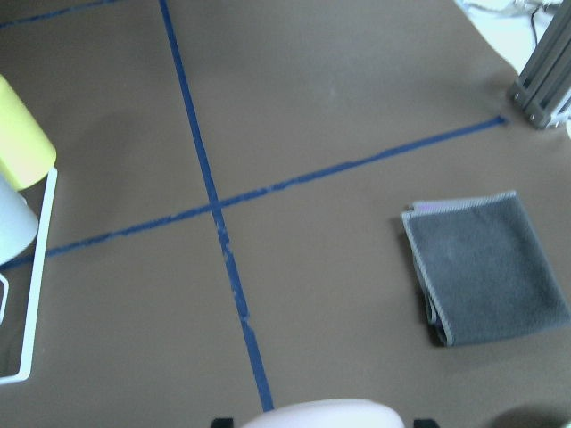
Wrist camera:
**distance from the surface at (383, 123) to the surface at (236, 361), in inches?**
The straight-line distance between the surface at (383, 123) and the surface at (236, 361) is 12.3 inches.

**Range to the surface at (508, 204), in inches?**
The distance from the camera to the surface at (508, 204) is 16.3 inches.

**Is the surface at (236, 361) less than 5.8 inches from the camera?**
No.

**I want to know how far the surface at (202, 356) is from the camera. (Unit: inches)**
Relative to the camera, the surface at (202, 356) sits at a depth of 14.5 inches.

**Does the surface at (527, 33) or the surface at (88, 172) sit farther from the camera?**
Checking the surface at (527, 33) against the surface at (88, 172), the farther from the camera turns out to be the surface at (527, 33).

